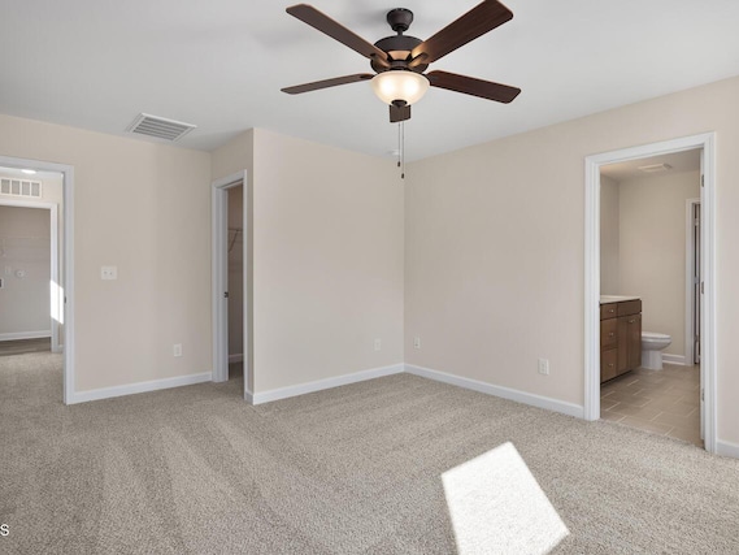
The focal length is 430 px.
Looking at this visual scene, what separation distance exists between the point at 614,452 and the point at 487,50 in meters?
2.59

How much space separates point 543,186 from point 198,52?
9.16 ft

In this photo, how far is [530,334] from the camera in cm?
376

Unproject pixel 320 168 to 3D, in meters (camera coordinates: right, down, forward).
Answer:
(-0.49, -1.08, 4.28)

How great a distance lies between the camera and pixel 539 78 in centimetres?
272

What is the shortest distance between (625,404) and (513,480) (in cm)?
195

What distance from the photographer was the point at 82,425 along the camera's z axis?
130 inches

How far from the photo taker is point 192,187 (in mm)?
4513

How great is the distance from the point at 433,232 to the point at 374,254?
69cm

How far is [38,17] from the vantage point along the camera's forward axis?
7.01 feet

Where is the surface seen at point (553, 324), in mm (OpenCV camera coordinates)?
(1566, 396, 3602)

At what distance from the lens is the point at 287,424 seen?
330cm

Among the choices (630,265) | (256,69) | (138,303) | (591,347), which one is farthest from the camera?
(630,265)

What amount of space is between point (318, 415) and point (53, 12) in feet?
9.77

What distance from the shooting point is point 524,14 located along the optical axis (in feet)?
6.70

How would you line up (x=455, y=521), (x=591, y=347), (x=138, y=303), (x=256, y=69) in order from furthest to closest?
1. (x=138, y=303)
2. (x=591, y=347)
3. (x=256, y=69)
4. (x=455, y=521)

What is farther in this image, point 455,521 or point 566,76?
point 566,76

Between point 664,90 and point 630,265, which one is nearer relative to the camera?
point 664,90

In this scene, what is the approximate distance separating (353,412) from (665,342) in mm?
3754

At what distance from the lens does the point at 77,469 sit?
8.41ft

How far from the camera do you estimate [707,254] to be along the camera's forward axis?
9.06ft

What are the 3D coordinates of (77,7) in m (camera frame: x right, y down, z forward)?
(-1.36, -1.26, 2.04)

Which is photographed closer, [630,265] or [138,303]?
[138,303]
